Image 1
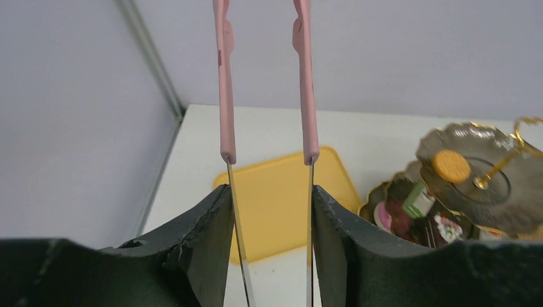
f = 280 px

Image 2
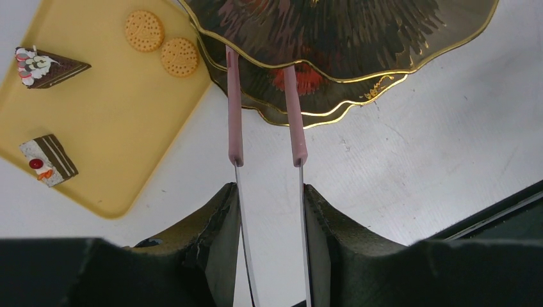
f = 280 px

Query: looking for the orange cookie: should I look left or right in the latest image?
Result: left
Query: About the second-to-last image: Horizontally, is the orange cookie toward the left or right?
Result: right
